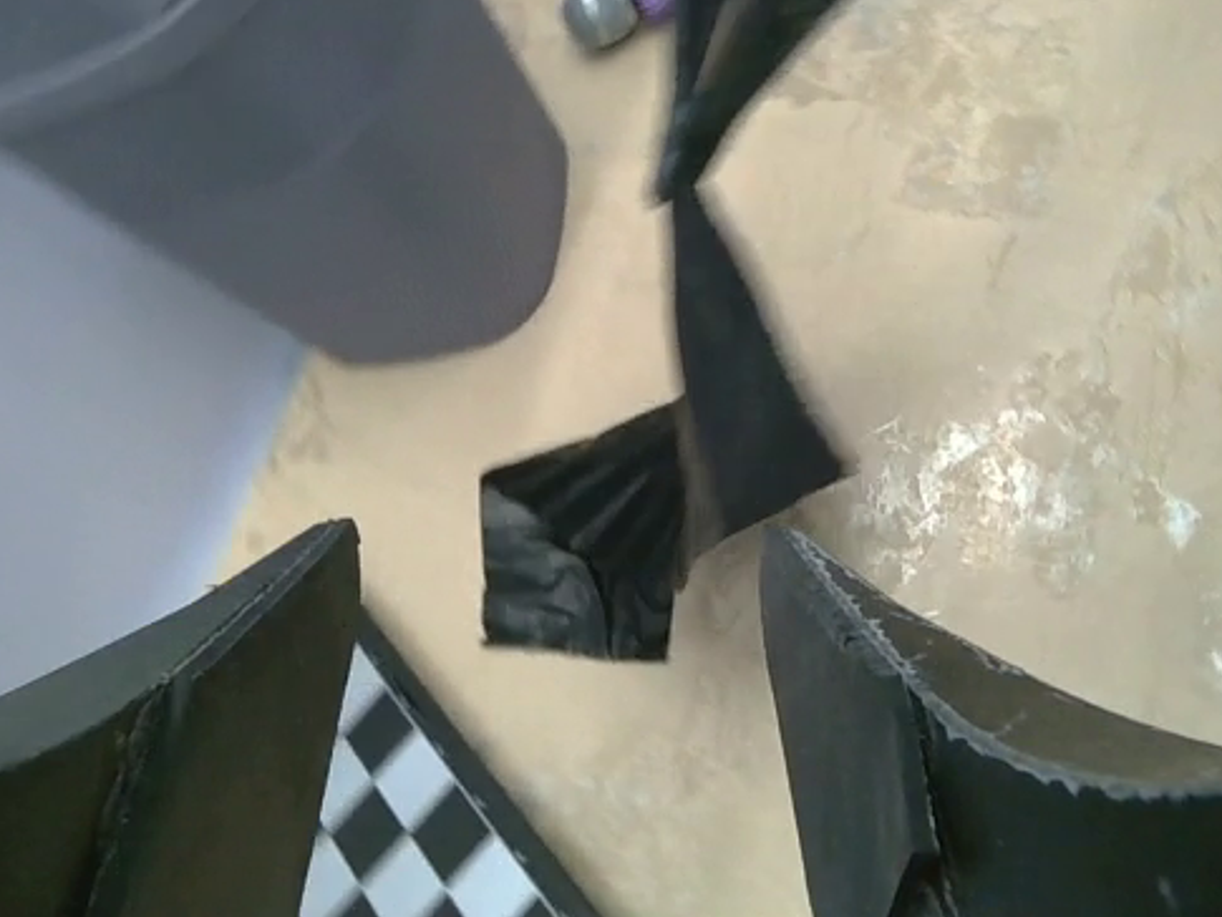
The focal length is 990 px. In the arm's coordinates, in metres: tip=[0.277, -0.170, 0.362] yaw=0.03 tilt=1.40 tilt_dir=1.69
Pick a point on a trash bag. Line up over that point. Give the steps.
Trash bag: at (598, 527)
Spot straight below the gripper: (957, 819)
Error right in the picture ≈ -0.159 m
Error up in the picture ≈ 0.155 m
Picture right, in the arm's axes = (cos(yaw), sin(yaw)) = (cos(0.03), sin(0.03)) = (1.000, 0.030)
Picture up, in the arm's axes = (-sin(yaw), cos(yaw)) = (-0.030, 1.000)
Move = error right * picture right + error up * picture up = -0.159 * (1.000, 0.030) + 0.155 * (-0.030, 1.000) = (-0.164, 0.150) m
New position = tip + move = (0.277, -0.170) + (-0.164, 0.150) = (0.113, -0.020) m
Length of the move = sqrt((-0.164)^2 + 0.150^2) = 0.222 m
Lined up already (within 0.02 m)? 0.222 >= 0.02, so no
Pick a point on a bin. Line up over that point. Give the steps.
Bin: at (217, 18)
Spot straight below the gripper: (957, 819)
Error right in the picture ≈ -0.197 m
Error up in the picture ≈ 0.289 m
Picture right, in the arm's axes = (cos(yaw), sin(yaw)) = (cos(0.03), sin(0.03)) = (1.000, 0.030)
Picture up, in the arm's axes = (-sin(yaw), cos(yaw)) = (-0.030, 1.000)
Move = error right * picture right + error up * picture up = -0.197 * (1.000, 0.030) + 0.289 * (-0.030, 1.000) = (-0.206, 0.283) m
New position = tip + move = (0.277, -0.170) + (-0.206, 0.283) = (0.071, 0.113) m
Length of the move = sqrt((-0.206)^2 + 0.283^2) = 0.350 m
Lined up already (within 0.02 m)? 0.350 >= 0.02, so no
